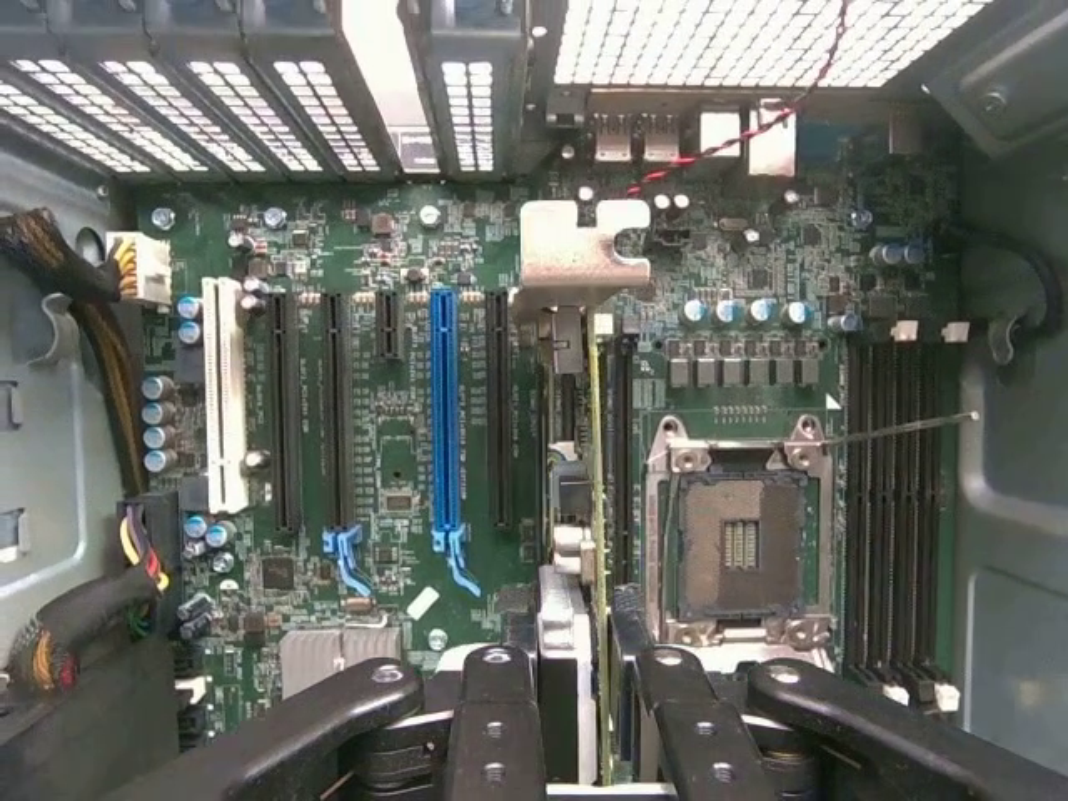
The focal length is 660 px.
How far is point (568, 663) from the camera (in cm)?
12.0
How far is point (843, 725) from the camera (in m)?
0.09
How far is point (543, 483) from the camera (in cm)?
25.0
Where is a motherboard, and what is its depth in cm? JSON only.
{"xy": [376, 424], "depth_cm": 25.5}
